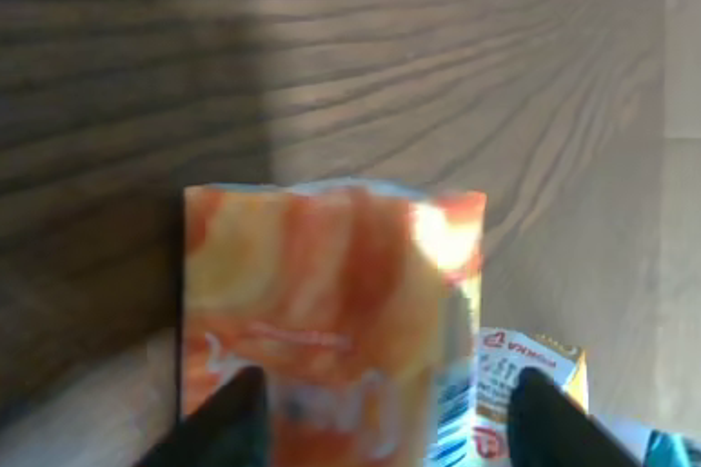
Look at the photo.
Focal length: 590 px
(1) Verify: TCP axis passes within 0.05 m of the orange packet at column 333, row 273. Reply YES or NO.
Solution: YES.
